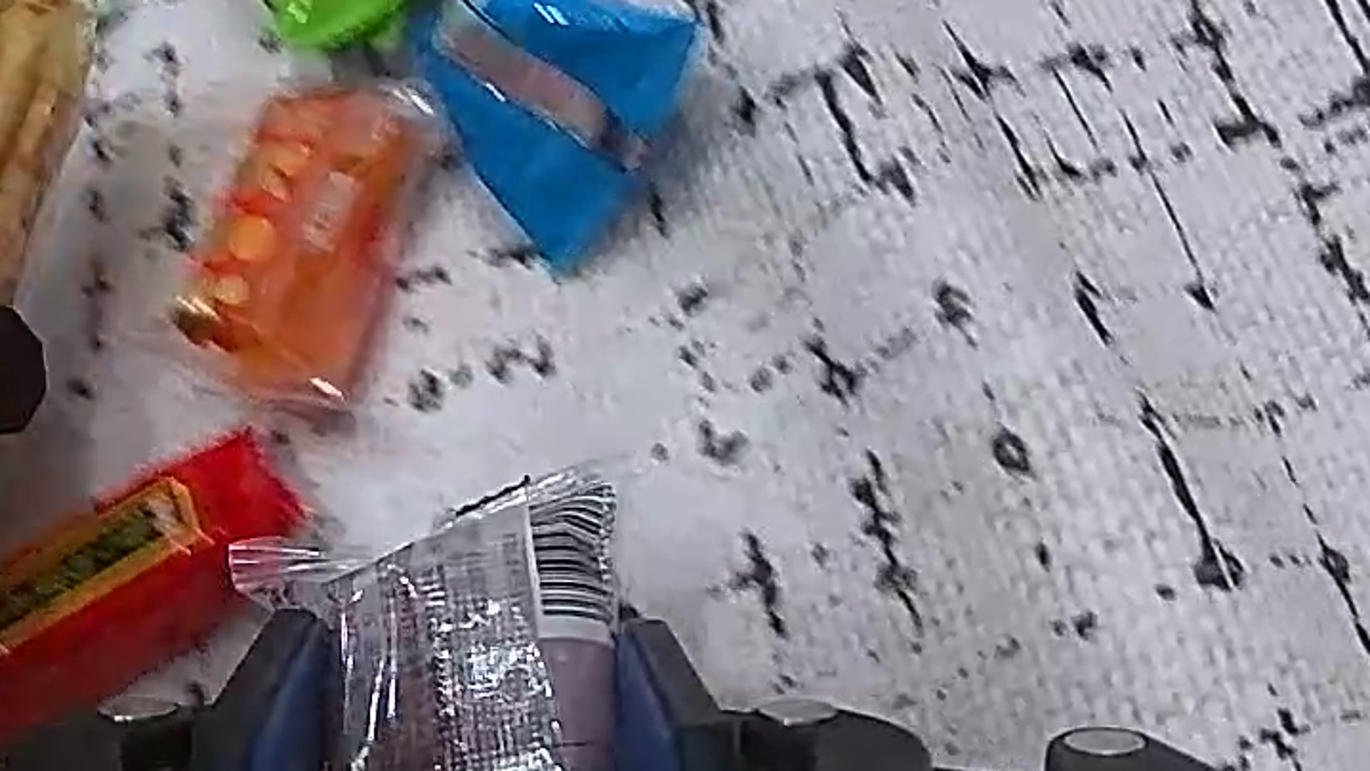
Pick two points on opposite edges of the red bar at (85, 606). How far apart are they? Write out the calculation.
Real size ≈ 2.6 cm
Edge pixels: (42, 536), (133, 684)
Size in pixels = √((133 − 42)² + (684 − 536)²) = 174 px
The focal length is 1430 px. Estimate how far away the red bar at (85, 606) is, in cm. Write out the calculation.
Distance = focal length × real size ÷ size in pixels = 1430 × 2.6 ÷ 174 = 21.4 cm
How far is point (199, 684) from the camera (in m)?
0.20
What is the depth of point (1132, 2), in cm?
20.6
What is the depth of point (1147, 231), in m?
0.18
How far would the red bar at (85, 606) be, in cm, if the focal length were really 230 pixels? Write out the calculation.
Distance = focal length × real size ÷ size in pixels = 230 × 2.6 ÷ 174 = 3.4 cm
